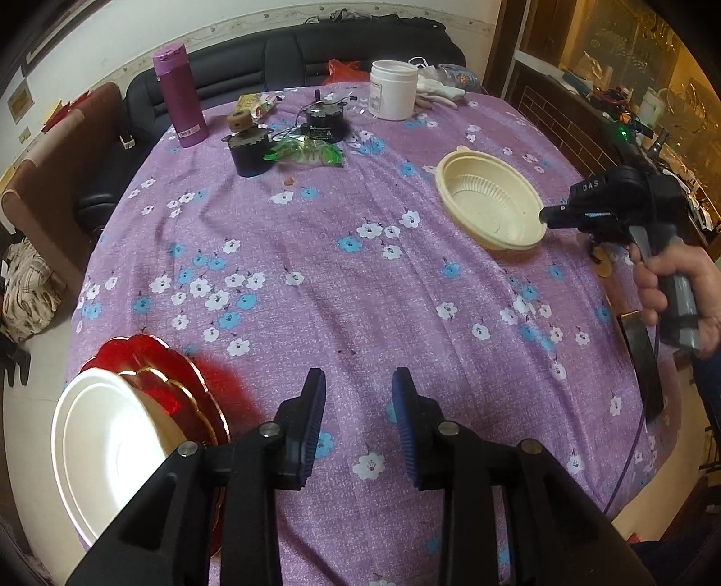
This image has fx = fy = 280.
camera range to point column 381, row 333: 244mm
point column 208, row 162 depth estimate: 362mm
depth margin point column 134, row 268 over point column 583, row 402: 44mm
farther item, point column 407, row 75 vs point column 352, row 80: Point column 352, row 80
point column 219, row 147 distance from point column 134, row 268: 265mm
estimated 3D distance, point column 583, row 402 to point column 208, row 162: 611mm
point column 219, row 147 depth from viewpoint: 383mm
